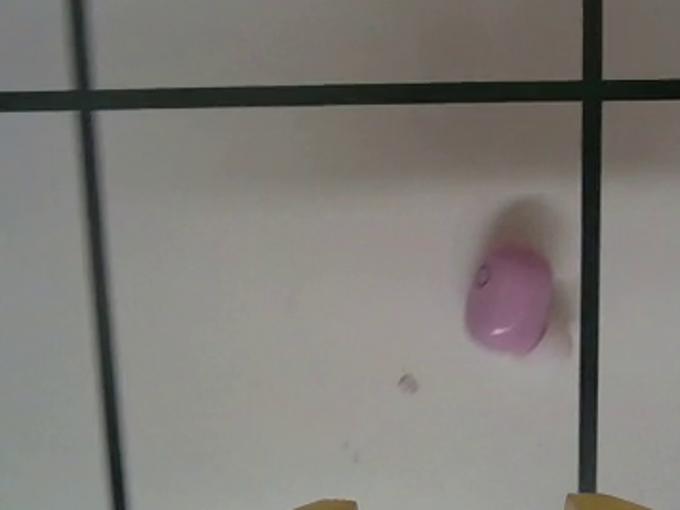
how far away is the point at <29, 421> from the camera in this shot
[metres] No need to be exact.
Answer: 0.17 m
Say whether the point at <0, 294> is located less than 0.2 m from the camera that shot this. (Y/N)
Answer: Y
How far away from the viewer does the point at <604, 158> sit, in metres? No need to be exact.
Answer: 0.14 m
